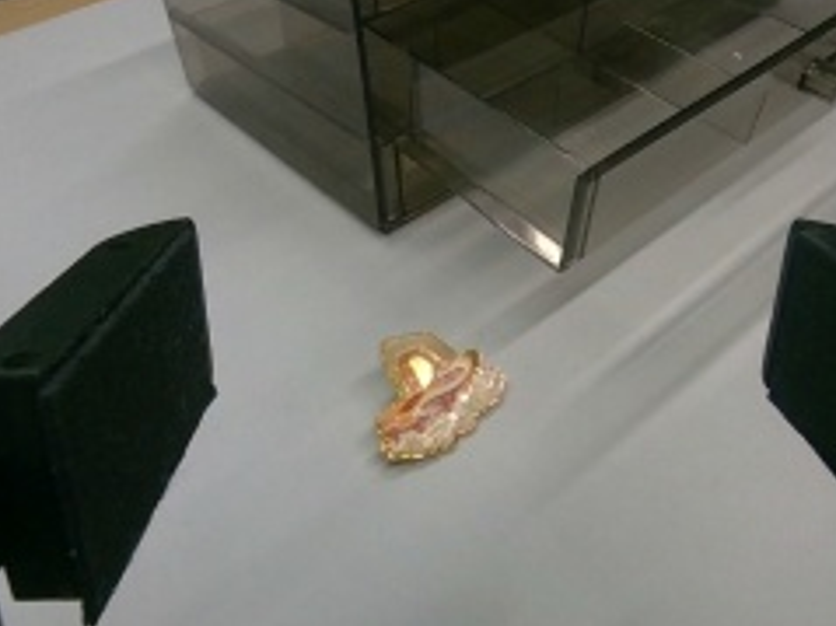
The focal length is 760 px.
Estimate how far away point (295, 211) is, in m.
0.262
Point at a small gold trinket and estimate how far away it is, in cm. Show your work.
Location: (438, 400)
Edge pixels: (436, 456), (445, 345)
Apparent size = sqrt((445 - 436)^2 + (456 - 345)^2) = 111 px
Physical size ≈ 2.9 cm
Distance = focal length * physical size / apparent size = 760 * 2.9 / 111 = 19.9 cm
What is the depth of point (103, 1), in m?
0.403
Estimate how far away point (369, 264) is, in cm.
24.1
